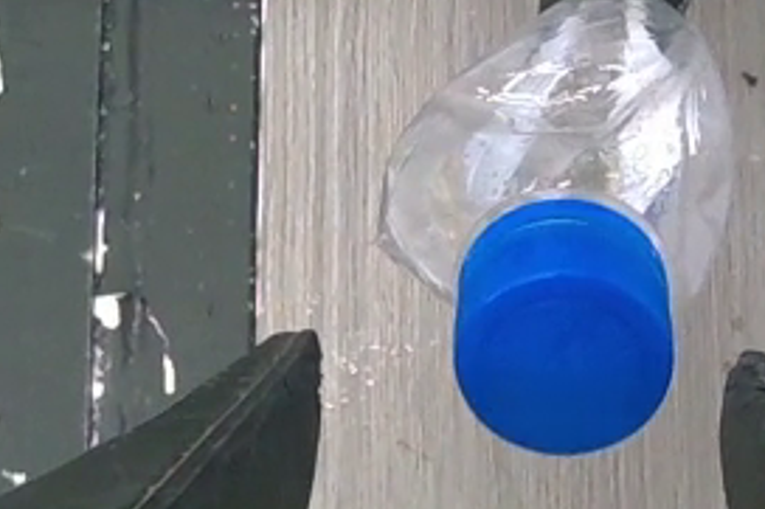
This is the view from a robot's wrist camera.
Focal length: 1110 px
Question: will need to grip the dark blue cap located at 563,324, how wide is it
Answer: ~1.1 inches

